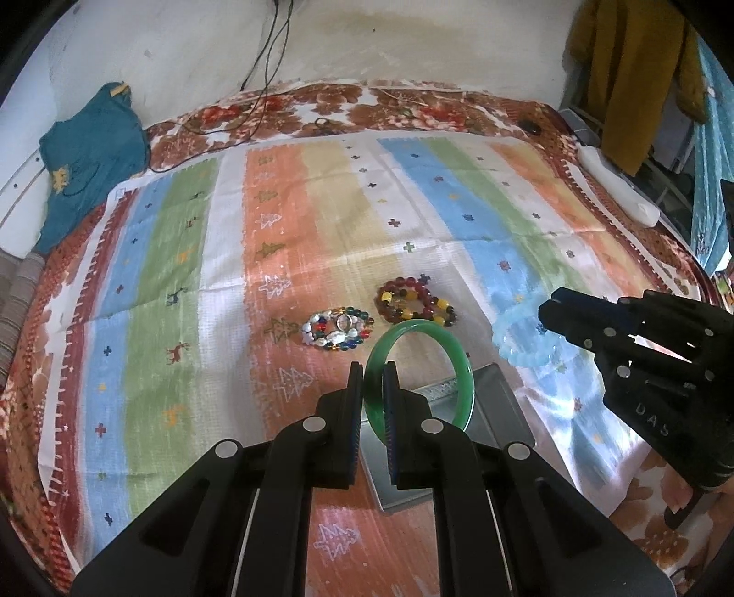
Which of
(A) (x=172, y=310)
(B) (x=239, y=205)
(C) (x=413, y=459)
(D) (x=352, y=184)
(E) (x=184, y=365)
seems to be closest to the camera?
(C) (x=413, y=459)

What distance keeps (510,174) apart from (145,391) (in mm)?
825

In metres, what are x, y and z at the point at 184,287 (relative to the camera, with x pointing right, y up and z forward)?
(-0.256, 0.022, 0.324)

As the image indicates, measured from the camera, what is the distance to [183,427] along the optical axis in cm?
22.5

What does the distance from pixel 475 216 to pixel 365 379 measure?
1.411 feet

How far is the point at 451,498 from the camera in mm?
50

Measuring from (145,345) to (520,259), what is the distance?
22.24 inches

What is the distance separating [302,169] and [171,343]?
0.40 metres

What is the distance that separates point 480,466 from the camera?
0.06 metres

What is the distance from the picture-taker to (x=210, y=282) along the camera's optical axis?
334 millimetres

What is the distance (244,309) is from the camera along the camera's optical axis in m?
0.32

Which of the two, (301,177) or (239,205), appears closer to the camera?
(239,205)

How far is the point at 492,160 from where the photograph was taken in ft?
2.04

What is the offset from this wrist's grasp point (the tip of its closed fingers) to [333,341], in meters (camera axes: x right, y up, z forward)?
(-0.042, -0.007, 0.175)

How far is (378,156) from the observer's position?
1.820ft

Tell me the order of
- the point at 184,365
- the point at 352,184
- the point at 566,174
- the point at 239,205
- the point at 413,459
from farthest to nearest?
the point at 566,174
the point at 352,184
the point at 239,205
the point at 184,365
the point at 413,459

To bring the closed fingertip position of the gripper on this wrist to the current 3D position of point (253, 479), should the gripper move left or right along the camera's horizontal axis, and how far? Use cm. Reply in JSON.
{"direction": "left", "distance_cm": 3.3}

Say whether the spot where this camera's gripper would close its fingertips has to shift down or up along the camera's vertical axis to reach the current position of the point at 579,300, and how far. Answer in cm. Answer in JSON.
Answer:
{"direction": "up", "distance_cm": 3.6}

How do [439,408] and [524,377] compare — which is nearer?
[439,408]

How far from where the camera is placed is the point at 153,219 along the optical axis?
0.40m

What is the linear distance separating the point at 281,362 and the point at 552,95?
146.2cm

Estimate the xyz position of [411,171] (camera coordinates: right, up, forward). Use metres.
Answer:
(0.080, 0.266, 0.526)

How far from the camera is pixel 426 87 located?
0.77 meters

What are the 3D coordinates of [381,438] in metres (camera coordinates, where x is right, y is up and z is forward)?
(0.004, -0.059, 0.114)

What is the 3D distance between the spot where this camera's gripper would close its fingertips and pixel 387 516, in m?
0.18

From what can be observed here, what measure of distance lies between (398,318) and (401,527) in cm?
22.9

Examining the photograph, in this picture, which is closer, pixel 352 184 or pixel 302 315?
pixel 302 315
